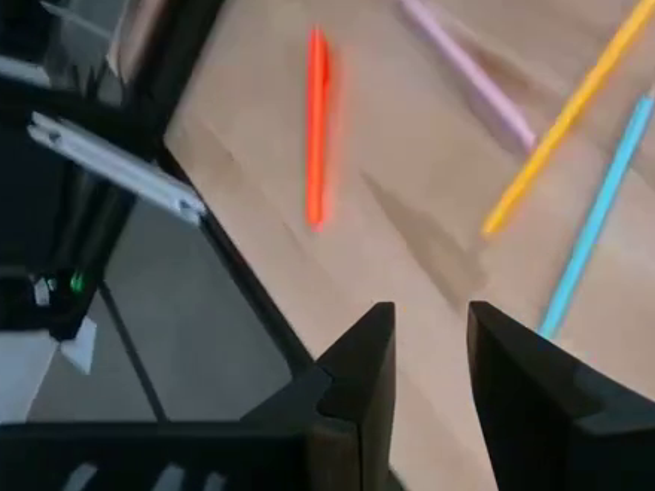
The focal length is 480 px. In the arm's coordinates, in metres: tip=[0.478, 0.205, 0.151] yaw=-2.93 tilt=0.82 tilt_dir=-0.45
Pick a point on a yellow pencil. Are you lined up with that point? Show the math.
Yellow pencil: pixel (569, 116)
Where the gripper would land if lowered straight down: (622, 304)
Error right in the image ~ -0.020 m
Error up in the image ~ 0.093 m
Image right, in the arm's axes = (cos(yaw), sin(yaw)) = (cos(-2.93), sin(-2.93)) = (-0.978, -0.210)
Image up, in the arm's axes = (-sin(yaw), cos(yaw)) = (0.210, -0.978)
Move = error right * image right + error up * image up = -0.020 * (-0.978, -0.210) + 0.093 * (0.210, -0.978) = (0.039, -0.087) m
New position = tip + move = (0.478, 0.205) + (0.039, -0.087) = (0.517, 0.118) m
Distance to move = sqrt(0.039**2 + (-0.087)**2) = 0.095 m
Lined up (within 0.02 m)? 0.095 >= 0.02, so no
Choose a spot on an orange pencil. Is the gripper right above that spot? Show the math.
Orange pencil: pixel (317, 79)
Where the gripper would land if lowered straight down: (622, 304)
Error right in the image ~ -0.186 m
Error up in the image ~ 0.152 m
Image right, in the arm's axes = (cos(yaw), sin(yaw)) = (cos(-2.93), sin(-2.93)) = (-0.978, -0.210)
Image up, in the arm's axes = (-sin(yaw), cos(yaw)) = (0.210, -0.978)
Move = error right * image right + error up * image up = -0.186 * (-0.978, -0.210) + 0.152 * (0.210, -0.978) = (0.214, -0.110) m
New position = tip + move = (0.478, 0.205) + (0.214, -0.110) = (0.692, 0.095) m
Distance to move = sqrt(0.214**2 + (-0.110)**2) = 0.241 m
Lined up (within 0.02 m)? 0.241 >= 0.02, so no
